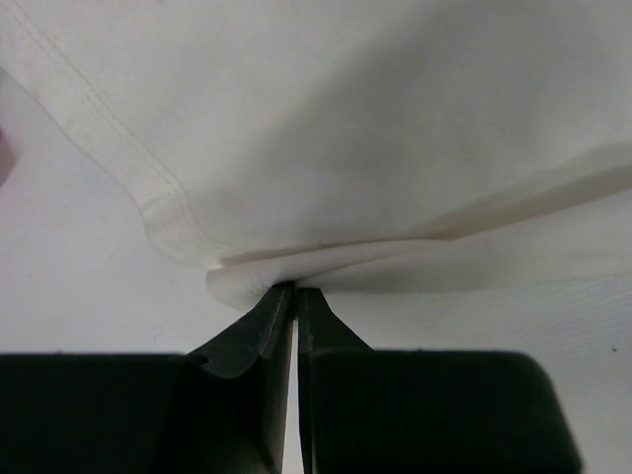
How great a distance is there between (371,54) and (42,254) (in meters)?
0.168

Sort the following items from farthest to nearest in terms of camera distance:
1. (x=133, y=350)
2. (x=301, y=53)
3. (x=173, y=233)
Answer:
(x=133, y=350), (x=173, y=233), (x=301, y=53)

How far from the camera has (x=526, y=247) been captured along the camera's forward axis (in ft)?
0.386

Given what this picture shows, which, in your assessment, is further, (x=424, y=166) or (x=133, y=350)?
(x=133, y=350)

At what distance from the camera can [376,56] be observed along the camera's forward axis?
9.4 centimetres

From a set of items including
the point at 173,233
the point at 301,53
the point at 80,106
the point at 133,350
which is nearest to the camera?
the point at 301,53

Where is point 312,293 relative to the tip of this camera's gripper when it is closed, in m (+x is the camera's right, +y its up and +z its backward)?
(0.006, 0.000, 0.023)

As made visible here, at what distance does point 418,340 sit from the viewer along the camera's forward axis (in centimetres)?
15.2

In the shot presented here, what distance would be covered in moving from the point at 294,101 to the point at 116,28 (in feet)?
0.175

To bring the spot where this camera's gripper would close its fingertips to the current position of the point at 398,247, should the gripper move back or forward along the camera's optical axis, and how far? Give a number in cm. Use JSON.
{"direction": "back", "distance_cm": 2.2}

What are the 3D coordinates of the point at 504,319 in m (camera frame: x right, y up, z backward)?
(0.068, -0.027, -0.135)

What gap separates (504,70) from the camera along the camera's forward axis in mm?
90

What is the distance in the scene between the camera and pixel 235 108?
0.363 feet

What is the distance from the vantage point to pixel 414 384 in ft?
0.109

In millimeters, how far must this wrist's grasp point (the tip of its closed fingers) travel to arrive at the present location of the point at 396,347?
48

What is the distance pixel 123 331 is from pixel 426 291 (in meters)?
0.153

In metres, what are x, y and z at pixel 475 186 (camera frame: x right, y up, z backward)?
(0.047, 0.016, -0.111)

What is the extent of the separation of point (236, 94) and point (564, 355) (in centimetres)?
14.3

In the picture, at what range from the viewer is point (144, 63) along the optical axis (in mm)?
109

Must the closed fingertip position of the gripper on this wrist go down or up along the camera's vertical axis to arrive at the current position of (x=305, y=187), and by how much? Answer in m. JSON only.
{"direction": "up", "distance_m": 0.034}

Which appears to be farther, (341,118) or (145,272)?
(145,272)

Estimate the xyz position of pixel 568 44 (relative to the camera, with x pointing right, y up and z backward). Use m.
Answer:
(0.057, 0.044, -0.084)

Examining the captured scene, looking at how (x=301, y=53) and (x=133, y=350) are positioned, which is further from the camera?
(x=133, y=350)

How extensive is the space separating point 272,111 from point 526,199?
0.077 metres

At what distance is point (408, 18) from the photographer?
0.088 metres

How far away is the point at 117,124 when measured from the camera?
0.406 feet
